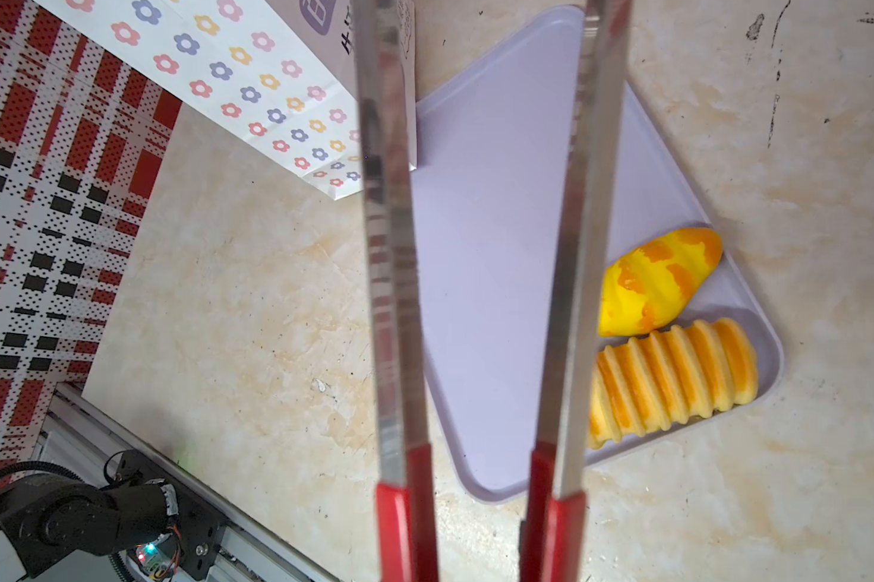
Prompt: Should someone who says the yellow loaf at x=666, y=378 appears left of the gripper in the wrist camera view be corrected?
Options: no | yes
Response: yes

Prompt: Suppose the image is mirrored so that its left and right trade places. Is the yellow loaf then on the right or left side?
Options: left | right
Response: left

